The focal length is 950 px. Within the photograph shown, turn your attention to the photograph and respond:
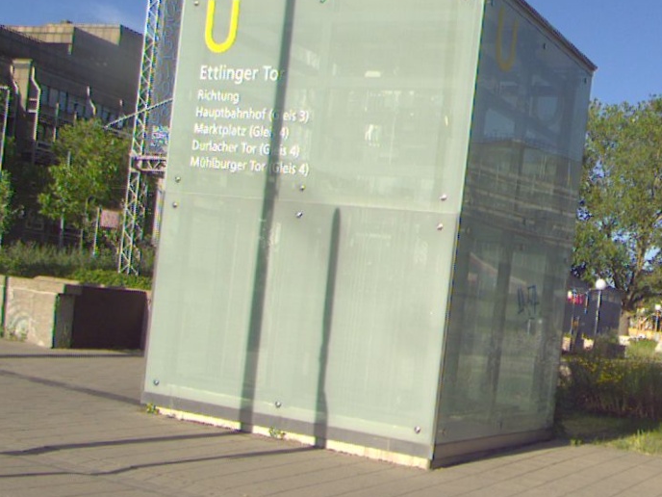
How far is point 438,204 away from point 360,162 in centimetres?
90

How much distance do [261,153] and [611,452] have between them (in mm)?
4747

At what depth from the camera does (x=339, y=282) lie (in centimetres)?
884

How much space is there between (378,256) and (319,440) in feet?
5.69

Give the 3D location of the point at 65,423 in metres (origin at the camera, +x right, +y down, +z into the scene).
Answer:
(-2.35, 1.54, 9.18)

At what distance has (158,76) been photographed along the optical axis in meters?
24.1

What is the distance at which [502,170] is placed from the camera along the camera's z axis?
8.82 meters

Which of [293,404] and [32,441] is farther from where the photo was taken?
[293,404]

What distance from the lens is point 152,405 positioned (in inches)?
390

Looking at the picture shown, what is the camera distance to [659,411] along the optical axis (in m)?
12.9

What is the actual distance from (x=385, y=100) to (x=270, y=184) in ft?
4.61

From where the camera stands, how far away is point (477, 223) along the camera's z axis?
27.8ft

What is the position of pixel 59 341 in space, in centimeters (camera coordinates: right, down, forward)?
(-400, 140, 1544)

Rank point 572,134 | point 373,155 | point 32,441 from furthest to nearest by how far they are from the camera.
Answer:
point 572,134 → point 373,155 → point 32,441

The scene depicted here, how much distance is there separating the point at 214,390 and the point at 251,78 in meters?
2.92

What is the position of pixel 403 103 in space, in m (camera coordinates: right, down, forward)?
(0.67, -1.24, 8.67)

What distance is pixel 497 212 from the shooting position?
8804mm

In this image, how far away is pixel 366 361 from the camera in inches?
338

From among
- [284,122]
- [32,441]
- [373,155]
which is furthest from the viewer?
[284,122]

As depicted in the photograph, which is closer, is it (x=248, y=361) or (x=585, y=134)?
(x=248, y=361)

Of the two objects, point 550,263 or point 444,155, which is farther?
point 550,263

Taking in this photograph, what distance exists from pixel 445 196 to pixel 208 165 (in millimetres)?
2670

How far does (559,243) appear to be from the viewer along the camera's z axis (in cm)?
1012
